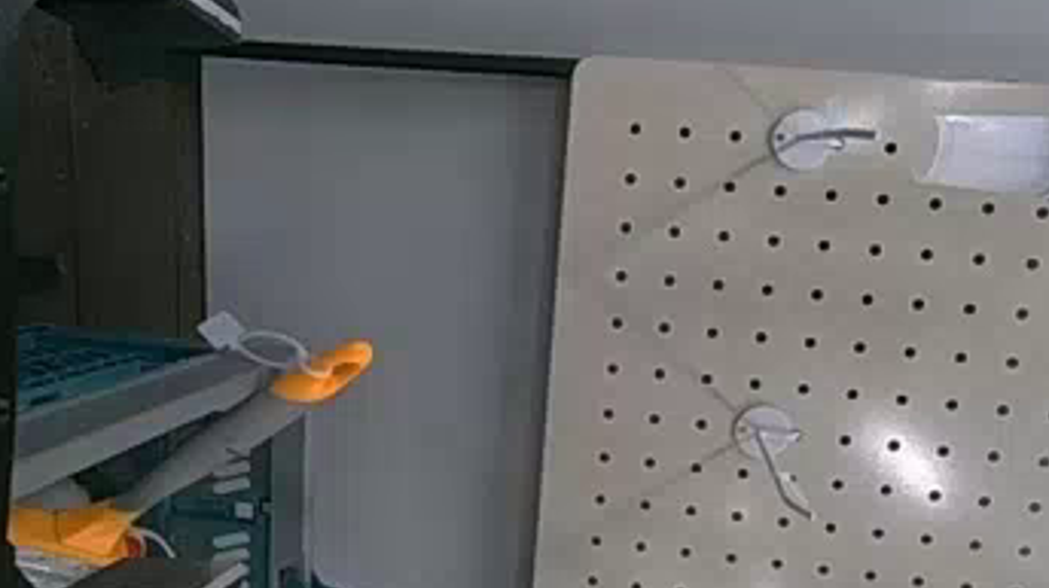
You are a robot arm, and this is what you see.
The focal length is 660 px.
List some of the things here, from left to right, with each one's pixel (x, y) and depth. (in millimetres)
- white adhesive hook: [763, 434], 401 mm
- white adhesive hook: [803, 138], 371 mm

